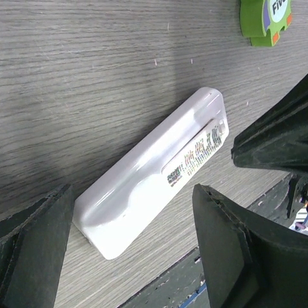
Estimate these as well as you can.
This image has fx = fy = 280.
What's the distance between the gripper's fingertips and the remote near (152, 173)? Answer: About 1.9 centimetres straight-line.
